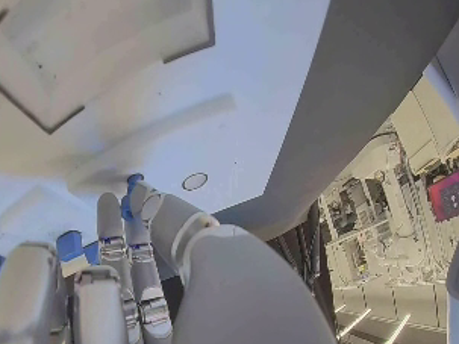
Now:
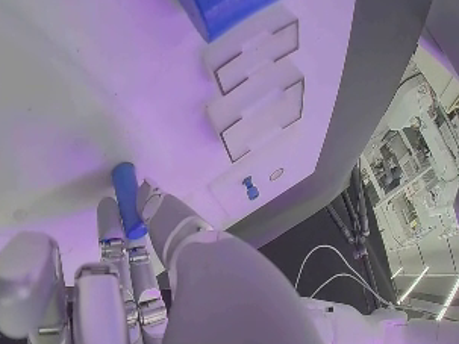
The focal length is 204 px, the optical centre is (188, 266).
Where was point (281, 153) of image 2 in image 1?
[199, 146]
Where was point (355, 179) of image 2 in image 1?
[312, 216]
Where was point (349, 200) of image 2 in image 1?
[302, 236]
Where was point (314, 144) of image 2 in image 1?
[264, 149]
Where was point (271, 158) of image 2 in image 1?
[181, 150]
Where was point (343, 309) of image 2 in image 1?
out of view
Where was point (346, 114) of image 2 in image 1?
[321, 116]
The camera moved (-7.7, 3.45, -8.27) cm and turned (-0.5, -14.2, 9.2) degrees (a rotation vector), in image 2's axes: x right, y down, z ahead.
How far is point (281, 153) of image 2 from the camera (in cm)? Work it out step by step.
Match in image 1: (199, 146)
Lens distortion: too large to triangulate
Estimated depth ≈ 20.4 cm
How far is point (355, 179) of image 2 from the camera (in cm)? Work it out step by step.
Match in image 1: (312, 216)
Lens distortion: too large to triangulate
Estimated depth ≈ 55.1 cm
